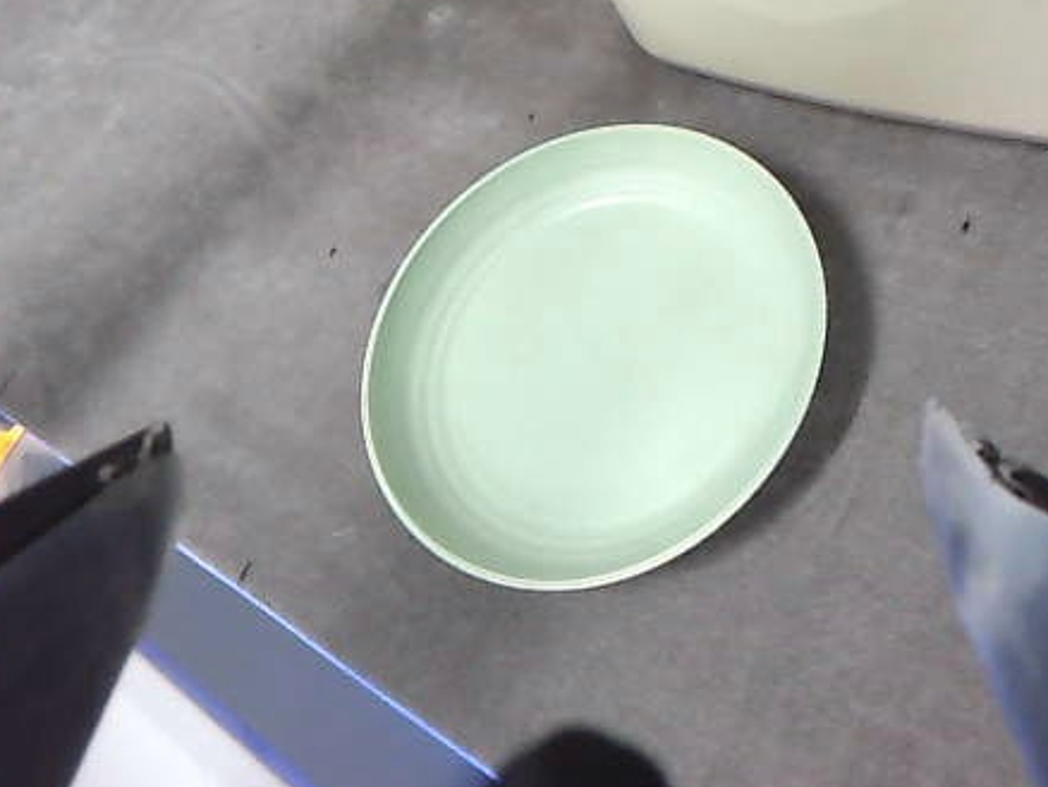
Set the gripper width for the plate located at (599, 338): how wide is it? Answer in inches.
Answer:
Roughly 8 in.
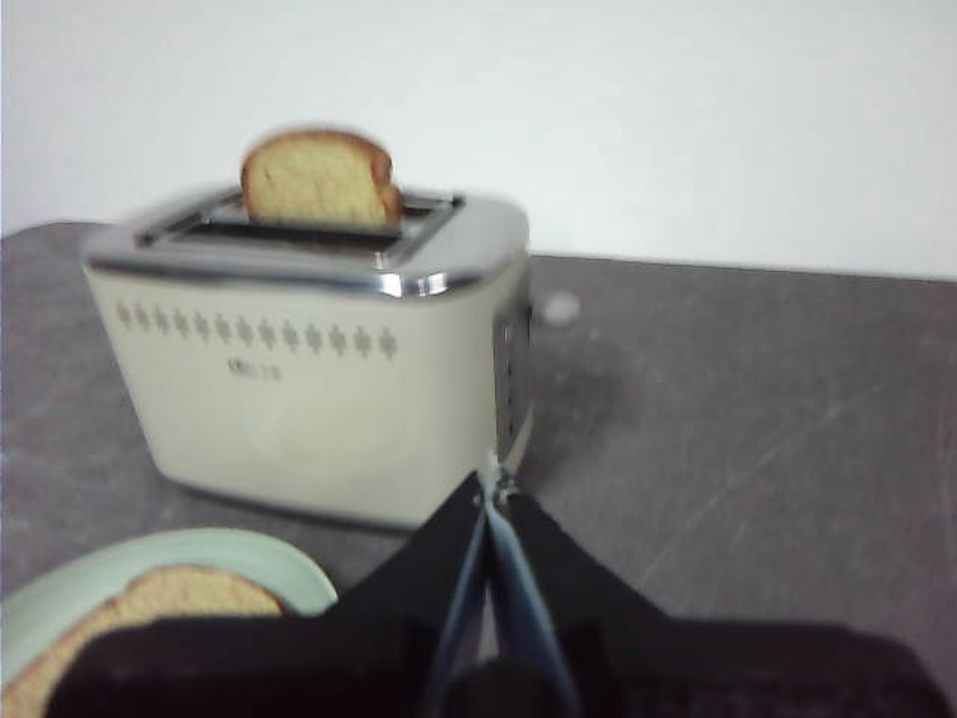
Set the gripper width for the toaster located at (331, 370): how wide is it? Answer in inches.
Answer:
Roughly 7 in.
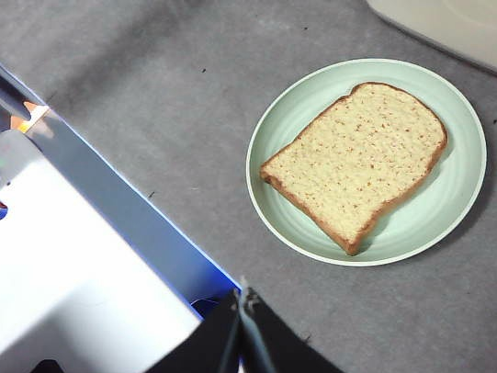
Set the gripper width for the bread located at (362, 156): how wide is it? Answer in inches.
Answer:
Roughly 6 in.
